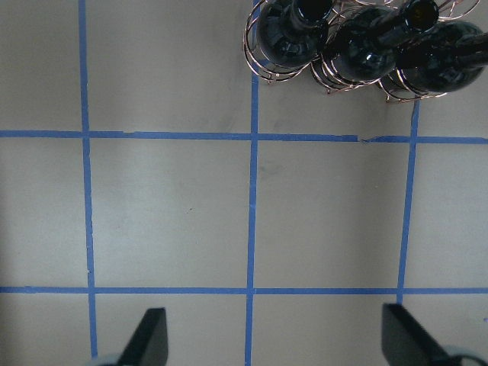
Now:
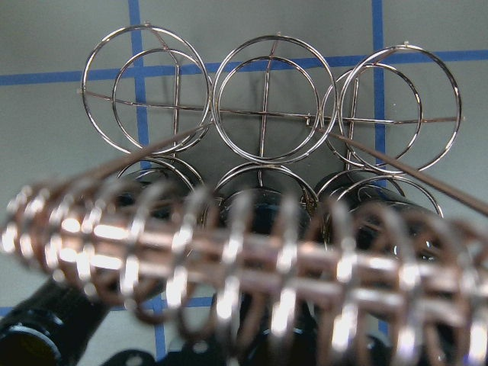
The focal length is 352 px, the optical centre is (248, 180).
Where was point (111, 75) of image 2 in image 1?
out of view
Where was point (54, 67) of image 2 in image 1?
out of view
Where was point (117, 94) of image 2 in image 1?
out of view
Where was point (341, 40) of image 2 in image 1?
out of view
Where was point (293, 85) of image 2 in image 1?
out of view
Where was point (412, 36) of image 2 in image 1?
out of view
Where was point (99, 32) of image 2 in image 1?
out of view
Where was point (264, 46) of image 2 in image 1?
out of view
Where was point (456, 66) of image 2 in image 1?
out of view
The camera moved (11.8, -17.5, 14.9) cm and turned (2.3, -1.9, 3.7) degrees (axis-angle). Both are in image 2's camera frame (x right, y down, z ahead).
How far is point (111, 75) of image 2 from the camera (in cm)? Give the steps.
In image 1: out of view, so can't triangulate
Depth: about 34.5 cm
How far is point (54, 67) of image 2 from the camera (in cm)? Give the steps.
In image 1: out of view, so can't triangulate
Depth: about 34.4 cm
